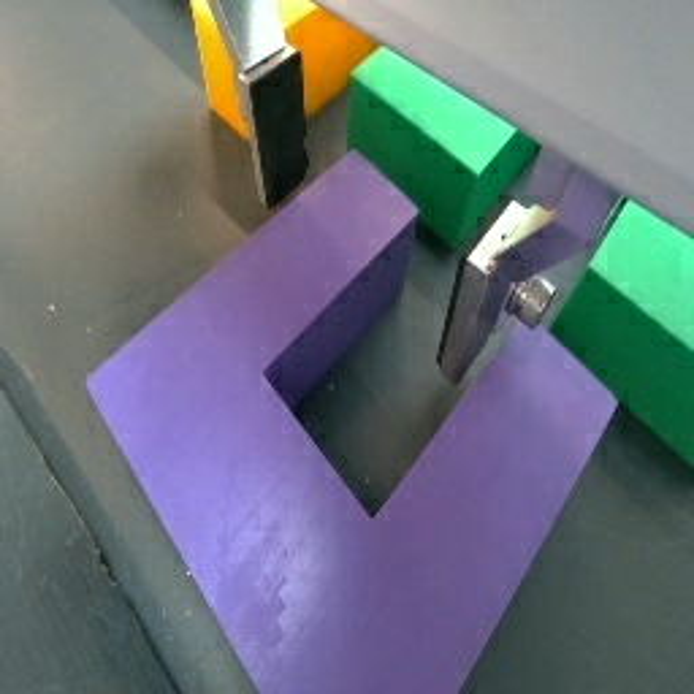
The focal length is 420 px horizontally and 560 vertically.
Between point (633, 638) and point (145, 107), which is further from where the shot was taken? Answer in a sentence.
My answer is point (145, 107).
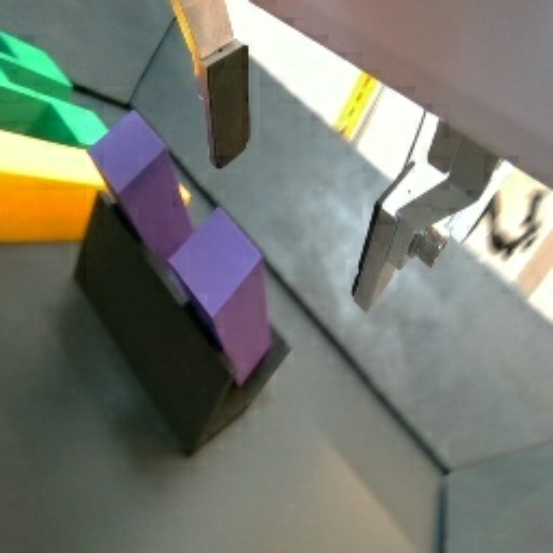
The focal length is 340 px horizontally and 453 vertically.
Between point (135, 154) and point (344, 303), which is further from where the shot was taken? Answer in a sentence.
My answer is point (344, 303).
